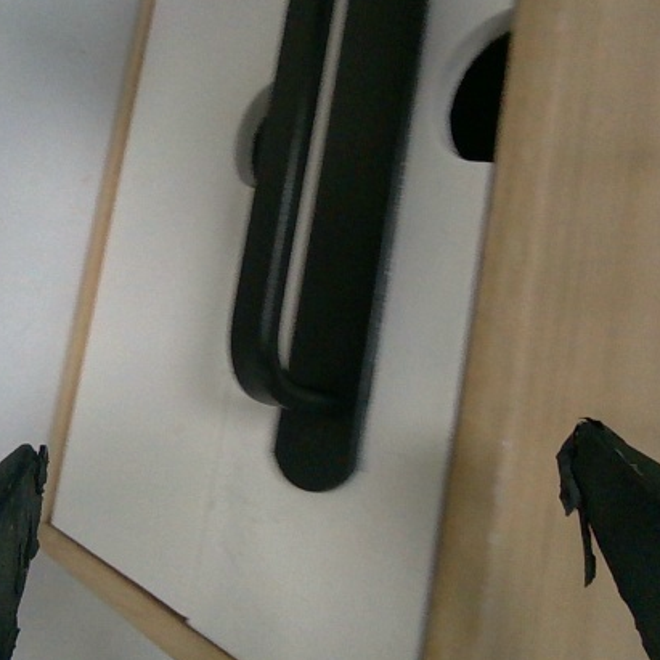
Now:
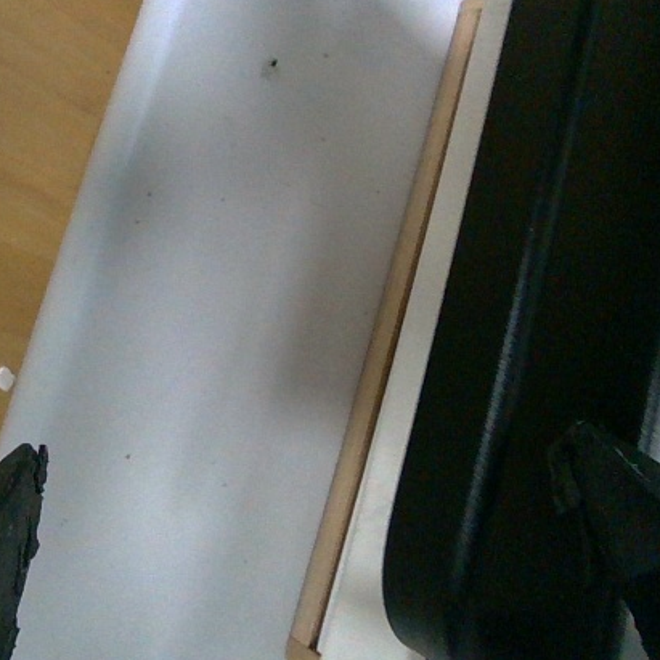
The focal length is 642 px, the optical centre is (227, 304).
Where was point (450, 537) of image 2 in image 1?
moved
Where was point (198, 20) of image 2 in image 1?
out of view
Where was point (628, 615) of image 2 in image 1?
on the gripper
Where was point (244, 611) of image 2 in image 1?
out of view
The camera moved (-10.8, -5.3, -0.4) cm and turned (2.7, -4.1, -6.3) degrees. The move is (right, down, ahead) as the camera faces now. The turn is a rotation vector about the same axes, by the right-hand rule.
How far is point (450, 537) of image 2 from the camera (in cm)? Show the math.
Same point in image 1: it moved, so can't triangulate
Depth by eye ≈ 9.8 cm
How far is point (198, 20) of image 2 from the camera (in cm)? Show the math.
Same point in image 1: out of view, so can't triangulate
Depth by eye ≈ 25.9 cm
